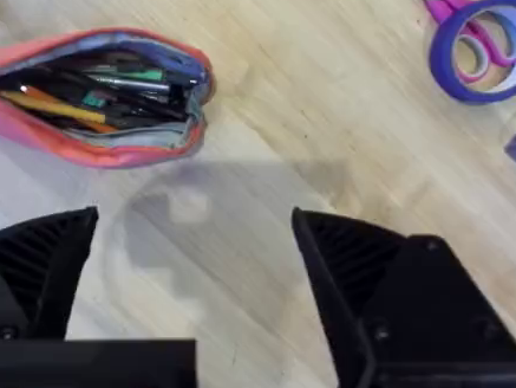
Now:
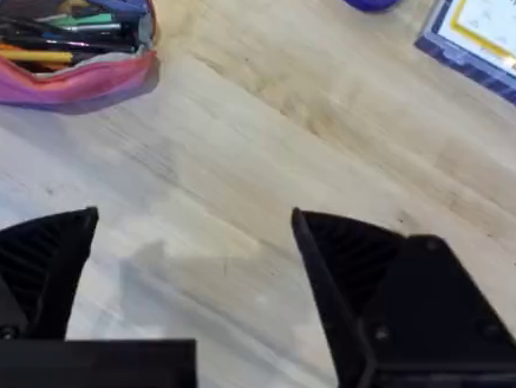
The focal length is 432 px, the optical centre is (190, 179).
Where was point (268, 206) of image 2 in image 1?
[293, 303]
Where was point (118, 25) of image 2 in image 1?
[167, 87]
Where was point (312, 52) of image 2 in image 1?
[383, 139]
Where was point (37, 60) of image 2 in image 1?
[69, 116]
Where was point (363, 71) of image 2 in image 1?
[436, 171]
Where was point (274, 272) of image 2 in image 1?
[284, 372]
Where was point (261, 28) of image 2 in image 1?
[330, 101]
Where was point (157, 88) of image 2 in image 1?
[199, 153]
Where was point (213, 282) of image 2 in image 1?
[218, 370]
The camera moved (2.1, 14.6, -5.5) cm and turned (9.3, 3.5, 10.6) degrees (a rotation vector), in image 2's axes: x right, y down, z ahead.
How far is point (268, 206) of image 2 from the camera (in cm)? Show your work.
Same point in image 1: (293, 303)
Lens distortion: small
Corrected for the turn = (293, 303) rotated by (-9.3, -3.5, -10.6) degrees = (299, 360)
Shift in y = 360 - 206 = 154 px
Pixels from centre = 360 - 179 = 181 px
Depth = (focal length * move down - pixels from centre * move ahead) / shift = (432 * 14.6 - 181 * (-5.5)) / 154 = (6307.2 - (-995.5)) / 154 = 7302.7 / 154 = 47.4 cm
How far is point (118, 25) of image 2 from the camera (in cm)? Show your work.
Same point in image 1: (167, 87)
Lens distortion: small
Corrected for the turn = (167, 87) rotated by (-9.3, -3.5, -10.6) degrees = (131, 166)
Shift in y = 166 - 25 = 141 px
Pixels from centre = 166 - 179 = -13 px
Depth = (focal length * move down - pixels from centre * move ahead) / shift = (432 * 14.6 - (-13) * (-5.5)) / 141 = (6307.2 - 71.5) / 141 = 6235.7 / 141 = 44.2 cm
